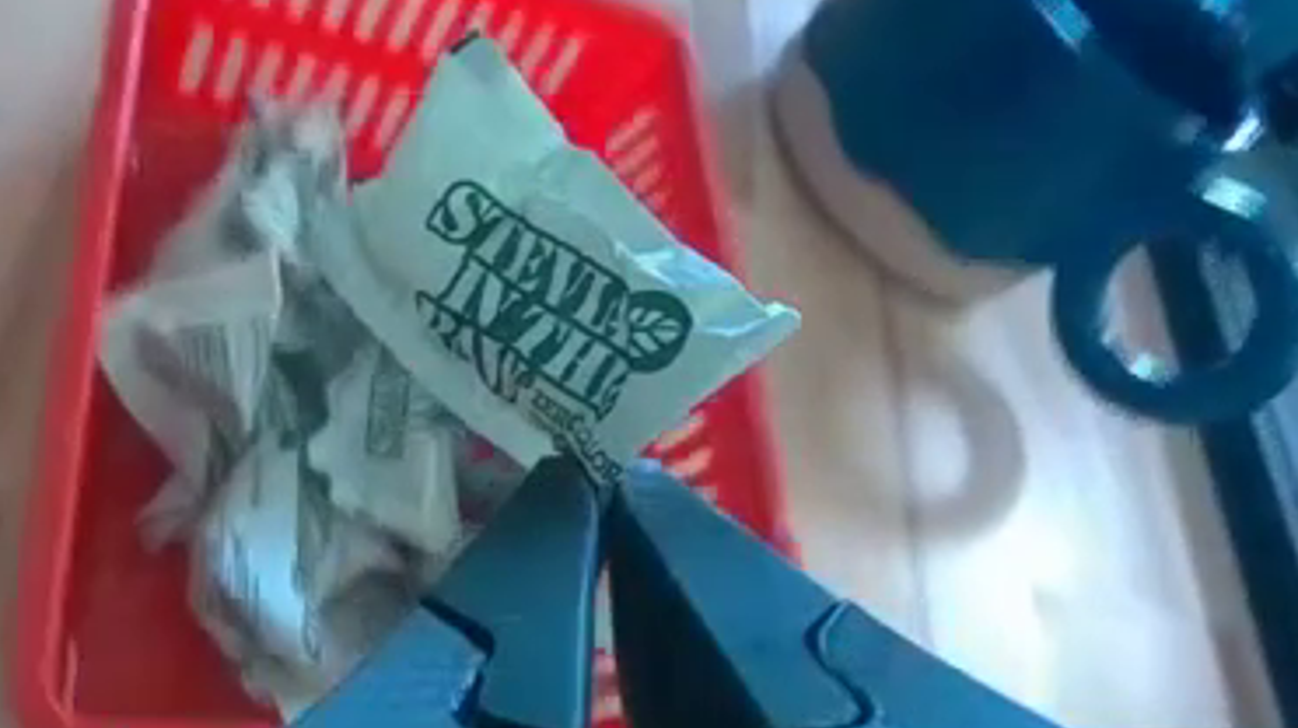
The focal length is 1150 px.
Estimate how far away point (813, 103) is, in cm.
32.1
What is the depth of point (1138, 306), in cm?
39.6
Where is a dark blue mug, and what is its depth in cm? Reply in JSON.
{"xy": [1005, 92], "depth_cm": 28.0}
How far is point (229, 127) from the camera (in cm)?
23.4
